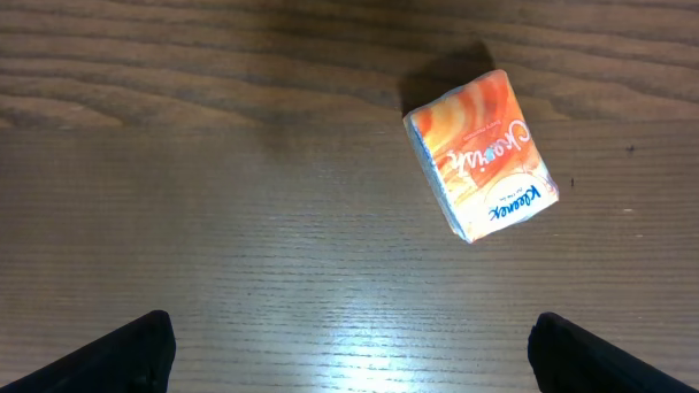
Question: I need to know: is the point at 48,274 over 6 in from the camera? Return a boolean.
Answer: true

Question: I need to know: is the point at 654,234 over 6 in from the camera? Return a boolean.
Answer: true

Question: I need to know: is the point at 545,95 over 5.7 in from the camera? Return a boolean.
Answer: true

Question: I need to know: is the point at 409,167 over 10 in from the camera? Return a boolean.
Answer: false

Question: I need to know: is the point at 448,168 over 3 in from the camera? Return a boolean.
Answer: true

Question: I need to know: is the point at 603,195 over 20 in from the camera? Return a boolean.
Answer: false

